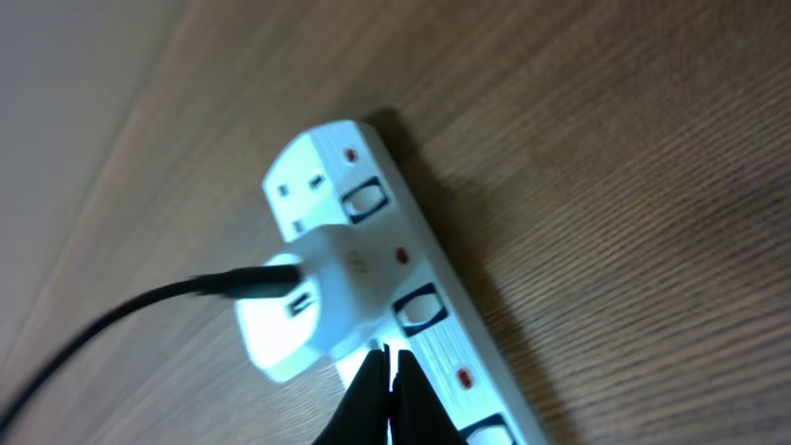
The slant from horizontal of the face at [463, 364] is 16°.
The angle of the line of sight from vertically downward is 35°.
